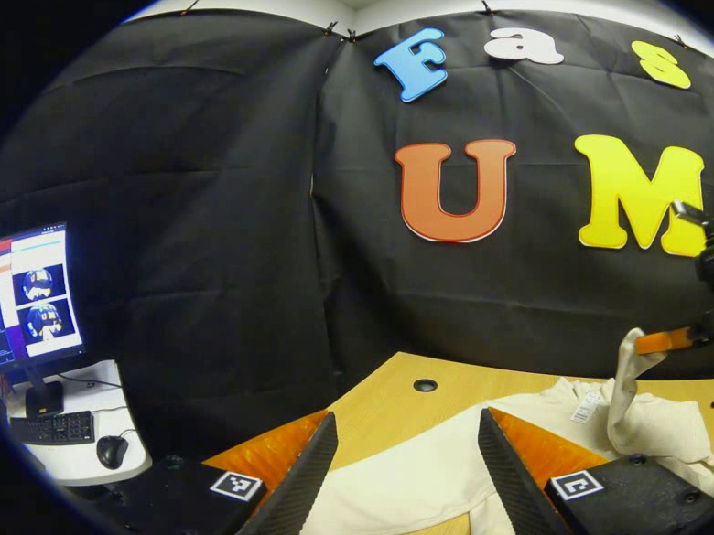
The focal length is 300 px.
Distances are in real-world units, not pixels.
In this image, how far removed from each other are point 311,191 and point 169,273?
1.587ft

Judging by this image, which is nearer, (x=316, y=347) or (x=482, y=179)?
(x=482, y=179)

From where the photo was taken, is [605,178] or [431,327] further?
[431,327]

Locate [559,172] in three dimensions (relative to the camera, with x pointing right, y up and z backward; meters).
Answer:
(0.419, 0.250, -0.491)

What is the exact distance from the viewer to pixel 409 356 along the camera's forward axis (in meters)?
0.714

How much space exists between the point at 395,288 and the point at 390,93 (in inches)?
25.55

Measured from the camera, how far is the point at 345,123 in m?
0.776

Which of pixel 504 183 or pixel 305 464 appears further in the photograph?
pixel 504 183

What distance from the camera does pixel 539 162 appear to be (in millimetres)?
518

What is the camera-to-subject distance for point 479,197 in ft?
2.014

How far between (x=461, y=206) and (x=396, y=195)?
0.177 meters

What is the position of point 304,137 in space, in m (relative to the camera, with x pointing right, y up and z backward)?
(-0.178, 0.451, -0.814)

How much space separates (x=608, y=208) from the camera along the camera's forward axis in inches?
16.84

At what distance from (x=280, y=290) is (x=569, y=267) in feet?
2.403

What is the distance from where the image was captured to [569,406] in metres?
0.363

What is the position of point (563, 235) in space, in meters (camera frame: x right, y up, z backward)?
(0.425, 0.088, -0.501)

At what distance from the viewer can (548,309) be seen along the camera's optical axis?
1.753 ft

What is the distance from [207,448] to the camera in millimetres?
698

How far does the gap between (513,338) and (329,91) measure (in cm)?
97.4

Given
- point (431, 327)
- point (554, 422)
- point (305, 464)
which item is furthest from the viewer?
point (431, 327)

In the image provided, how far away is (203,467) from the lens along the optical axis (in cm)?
6.7

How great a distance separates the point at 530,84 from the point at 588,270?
0.540m

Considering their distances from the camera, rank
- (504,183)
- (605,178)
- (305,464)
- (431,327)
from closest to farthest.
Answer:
(305,464) < (605,178) < (504,183) < (431,327)
